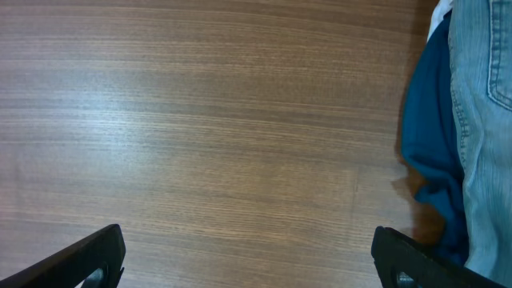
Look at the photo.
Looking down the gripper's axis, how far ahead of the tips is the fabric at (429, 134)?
7.8 inches
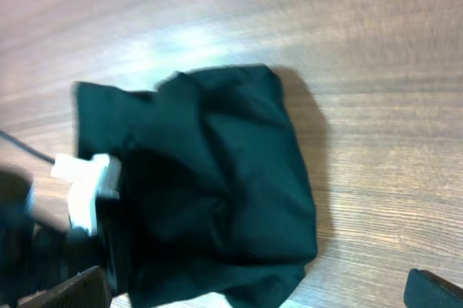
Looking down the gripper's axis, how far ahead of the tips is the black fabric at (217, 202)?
8.5 inches
